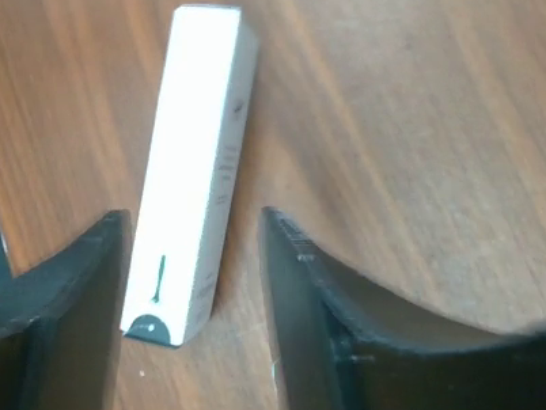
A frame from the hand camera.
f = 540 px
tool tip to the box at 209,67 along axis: 5 in.
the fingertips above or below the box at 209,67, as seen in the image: Below.
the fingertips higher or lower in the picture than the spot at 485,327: Higher.
